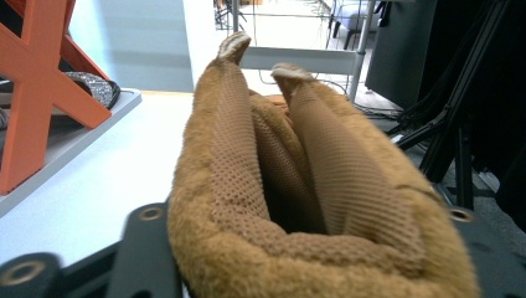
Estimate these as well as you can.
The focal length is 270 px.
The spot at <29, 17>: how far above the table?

130 millimeters

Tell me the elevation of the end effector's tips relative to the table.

107 millimeters

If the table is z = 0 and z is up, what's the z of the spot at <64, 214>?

0 millimeters

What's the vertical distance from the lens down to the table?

176 millimeters

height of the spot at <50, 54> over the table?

99 millimeters

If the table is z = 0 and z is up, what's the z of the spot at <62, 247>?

0 millimeters

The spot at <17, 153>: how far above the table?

37 millimeters

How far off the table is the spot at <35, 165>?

18 millimeters

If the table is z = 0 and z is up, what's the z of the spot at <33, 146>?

34 millimeters

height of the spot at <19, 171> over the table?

22 millimeters

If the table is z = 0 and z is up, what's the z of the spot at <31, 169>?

17 millimeters

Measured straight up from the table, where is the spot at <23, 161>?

28 millimeters

